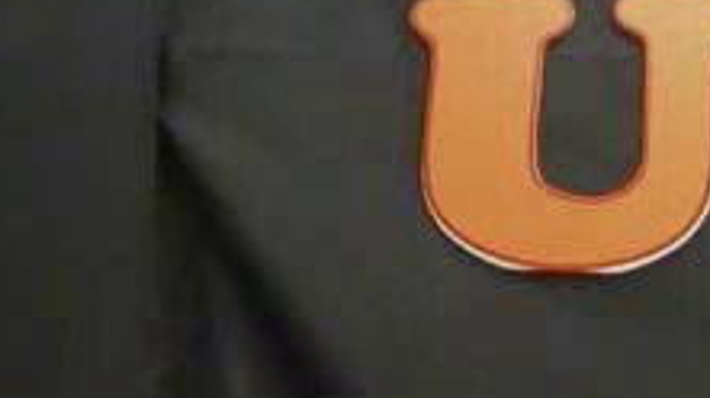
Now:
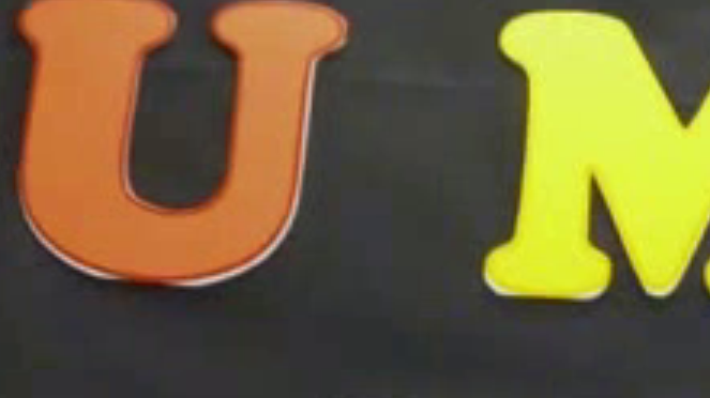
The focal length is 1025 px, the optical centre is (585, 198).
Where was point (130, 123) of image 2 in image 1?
[535, 113]
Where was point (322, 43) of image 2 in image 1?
out of view
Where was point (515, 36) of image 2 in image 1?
out of view
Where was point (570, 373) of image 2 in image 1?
out of view
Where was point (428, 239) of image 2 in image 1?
out of view
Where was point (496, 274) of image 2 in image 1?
out of view
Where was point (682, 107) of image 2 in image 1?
out of view
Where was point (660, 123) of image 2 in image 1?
out of view
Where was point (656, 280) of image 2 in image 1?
out of view
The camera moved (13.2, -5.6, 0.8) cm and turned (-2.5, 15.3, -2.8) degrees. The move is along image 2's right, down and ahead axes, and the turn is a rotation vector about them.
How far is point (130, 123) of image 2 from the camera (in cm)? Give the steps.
Same point in image 1: (535, 113)
Lens distortion: too large to triangulate
Estimated depth ≈ 82.3 cm
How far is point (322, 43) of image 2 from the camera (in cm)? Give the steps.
Same point in image 1: out of view, so can't triangulate
Estimated depth ≈ 86.7 cm
